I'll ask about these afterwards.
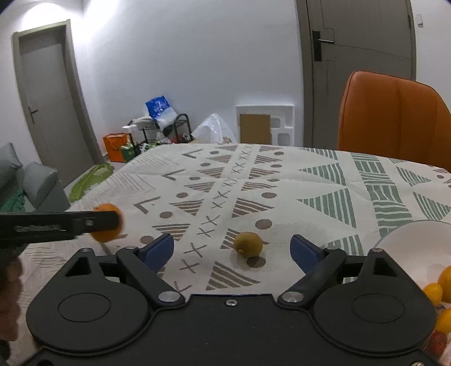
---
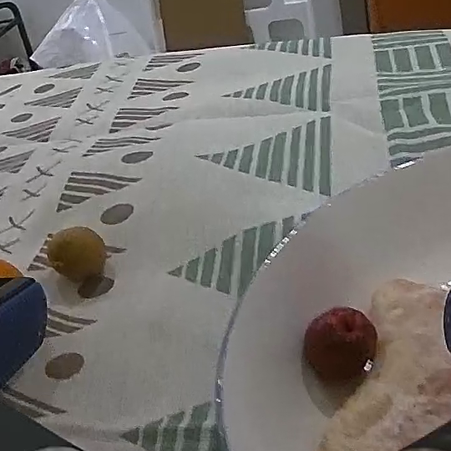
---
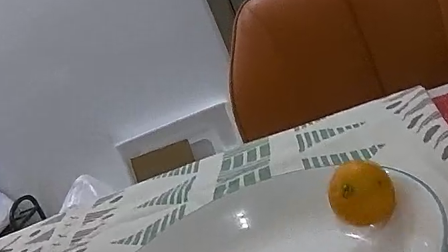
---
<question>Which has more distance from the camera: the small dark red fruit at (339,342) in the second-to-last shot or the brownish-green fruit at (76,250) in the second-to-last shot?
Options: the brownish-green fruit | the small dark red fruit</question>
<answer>the brownish-green fruit</answer>
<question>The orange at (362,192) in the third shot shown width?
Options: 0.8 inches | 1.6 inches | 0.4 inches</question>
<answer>1.6 inches</answer>
